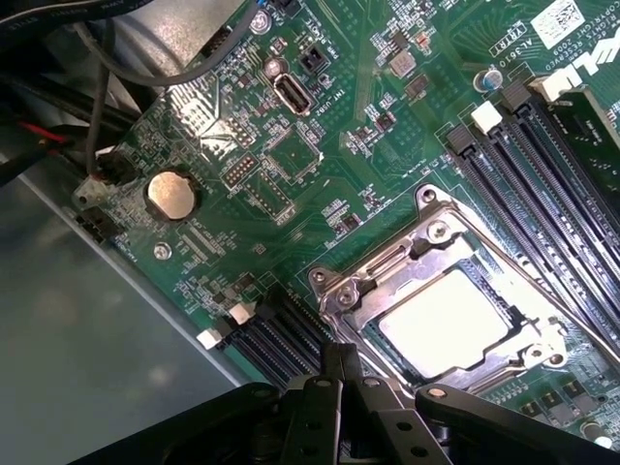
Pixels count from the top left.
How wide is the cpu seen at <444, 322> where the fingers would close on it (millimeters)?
42 mm
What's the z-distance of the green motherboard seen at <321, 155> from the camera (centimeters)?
14.8 cm
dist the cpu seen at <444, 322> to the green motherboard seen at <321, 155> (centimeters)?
8.5 cm
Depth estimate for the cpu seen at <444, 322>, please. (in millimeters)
157 mm
